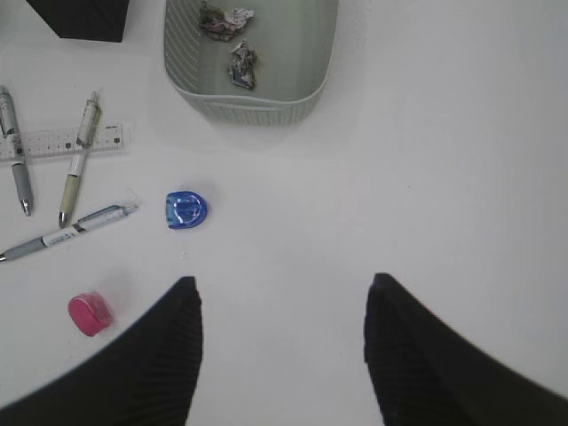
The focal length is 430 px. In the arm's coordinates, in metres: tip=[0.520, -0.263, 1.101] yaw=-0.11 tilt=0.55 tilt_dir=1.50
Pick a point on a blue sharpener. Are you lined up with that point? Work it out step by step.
Blue sharpener: pixel (185, 209)
Spot straight below the gripper: (283, 260)
Error right in the image ≈ -0.098 m
Error up in the image ≈ 0.052 m
Image right, in the arm's axes = (cos(yaw), sin(yaw)) = (cos(-0.11), sin(-0.11)) = (0.994, -0.110)
Image up, in the arm's axes = (-sin(yaw), cos(yaw)) = (0.110, 0.994)
Move = error right * image right + error up * image up = -0.098 * (0.994, -0.110) + 0.052 * (0.110, 0.994) = (-0.092, 0.062) m
Target = tip + move = (0.520, -0.263) + (-0.092, 0.062) = (0.428, -0.201) m
Distance to move = sqrt((-0.092)^2 + 0.062^2) = 0.111 m
Lined up (within 0.02 m)? 0.111 >= 0.02, so no
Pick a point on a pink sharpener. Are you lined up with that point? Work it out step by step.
Pink sharpener: pixel (88, 312)
Spot straight below the gripper: (283, 260)
Error right in the image ≈ -0.177 m
Error up in the image ≈ -0.044 m
Image right, in the arm's axes = (cos(yaw), sin(yaw)) = (cos(-0.11), sin(-0.11)) = (0.994, -0.110)
Image up, in the arm's axes = (-sin(yaw), cos(yaw)) = (0.110, 0.994)
Move = error right * image right + error up * image up = -0.177 * (0.994, -0.110) + (-0.044) * (0.110, 0.994) = (-0.181, -0.024) m
Target = tip + move = (0.520, -0.263) + (-0.181, -0.024) = (0.339, -0.287) m
Distance to move = sqrt((-0.181)^2 + (-0.024)^2) = 0.183 m
Lined up (within 0.02 m)? 0.183 >= 0.02, so no
